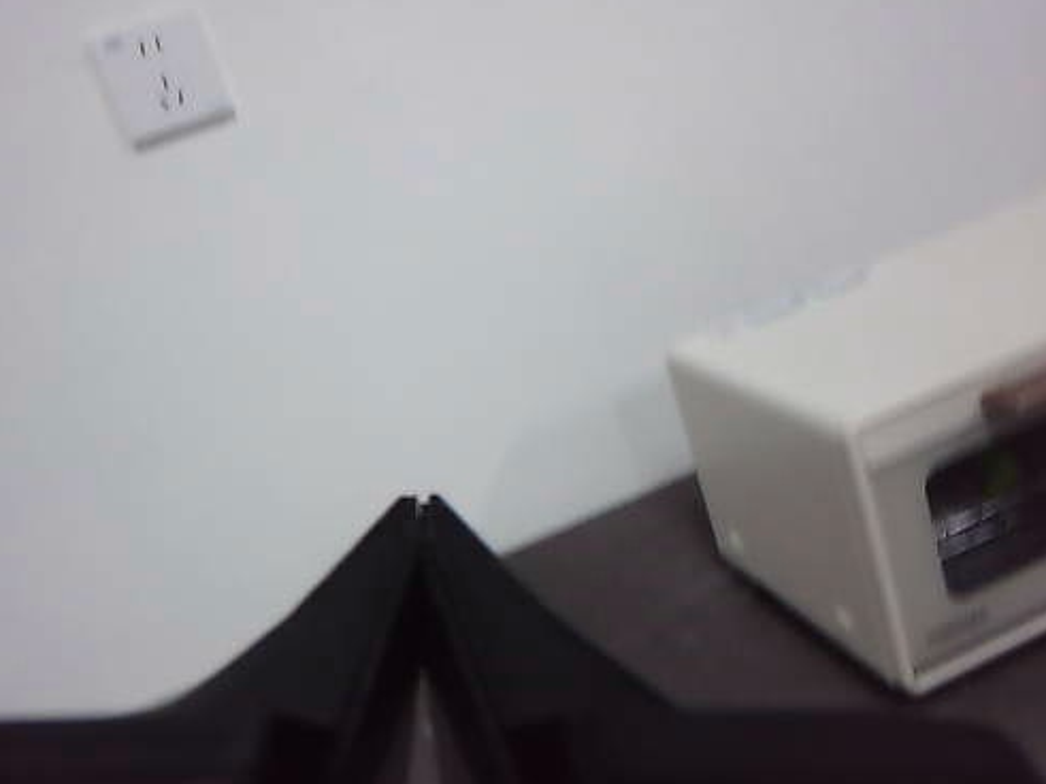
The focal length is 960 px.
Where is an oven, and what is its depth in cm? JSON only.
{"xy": [883, 482], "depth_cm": 52.0}
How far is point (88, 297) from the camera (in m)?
0.79
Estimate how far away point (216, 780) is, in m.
0.05
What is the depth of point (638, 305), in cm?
90.4
